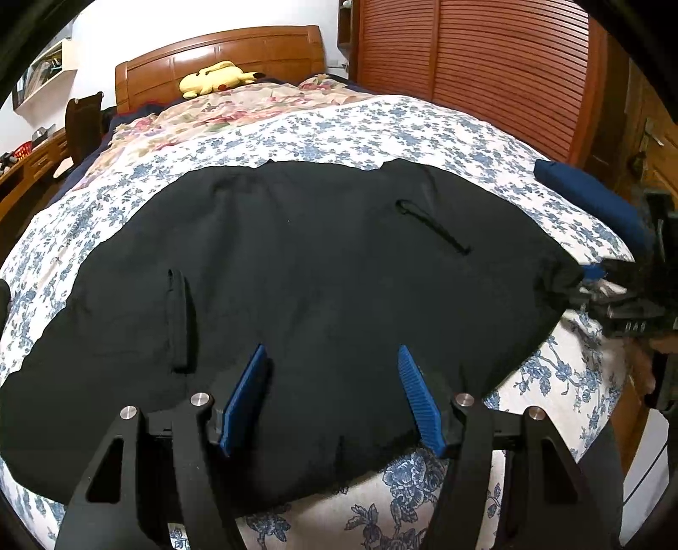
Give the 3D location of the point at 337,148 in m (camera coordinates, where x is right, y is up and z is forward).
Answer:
(0.009, 0.253, 0.432)

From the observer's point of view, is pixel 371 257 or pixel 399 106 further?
pixel 399 106

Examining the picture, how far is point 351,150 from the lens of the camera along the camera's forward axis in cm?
42.6

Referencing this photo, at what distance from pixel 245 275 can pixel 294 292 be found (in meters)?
0.038

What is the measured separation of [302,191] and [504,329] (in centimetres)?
21.9

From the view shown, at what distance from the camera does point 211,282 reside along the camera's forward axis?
0.545ft

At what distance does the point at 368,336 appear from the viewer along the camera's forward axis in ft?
0.476

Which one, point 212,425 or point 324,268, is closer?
point 212,425

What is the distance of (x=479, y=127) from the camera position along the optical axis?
50.0 centimetres

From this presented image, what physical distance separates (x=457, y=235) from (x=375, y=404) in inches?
6.71

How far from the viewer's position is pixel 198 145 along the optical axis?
481 mm

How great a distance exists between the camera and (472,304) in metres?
0.161

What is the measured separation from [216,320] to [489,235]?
0.790 feet

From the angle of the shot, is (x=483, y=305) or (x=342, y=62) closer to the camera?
(x=483, y=305)

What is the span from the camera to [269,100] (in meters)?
0.920

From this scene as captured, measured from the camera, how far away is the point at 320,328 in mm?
148

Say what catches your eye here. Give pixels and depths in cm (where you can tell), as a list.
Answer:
- bed sheet (382, 131): 49.6 cm
- black garment (297, 275): 17.6 cm
- plush toy (214, 78): 101.0 cm
- headboard (254, 51)

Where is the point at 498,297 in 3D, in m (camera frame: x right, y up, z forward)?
(0.122, -0.008, 0.164)
